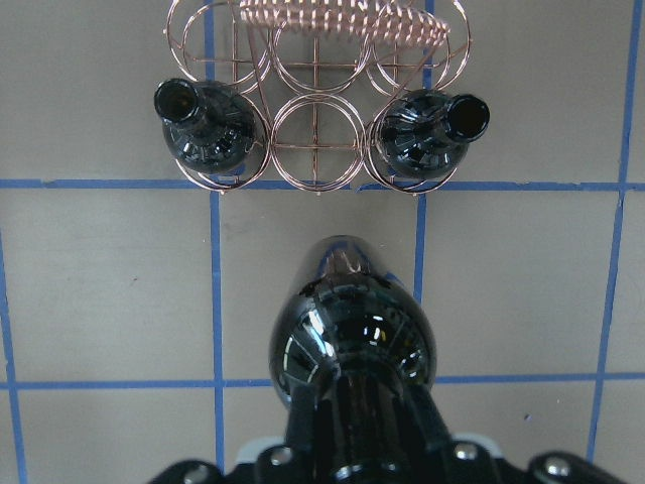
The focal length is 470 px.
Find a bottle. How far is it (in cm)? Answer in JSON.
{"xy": [223, 125], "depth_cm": 33.6}
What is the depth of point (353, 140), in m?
0.522
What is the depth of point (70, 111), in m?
0.503
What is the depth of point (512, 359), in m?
0.579
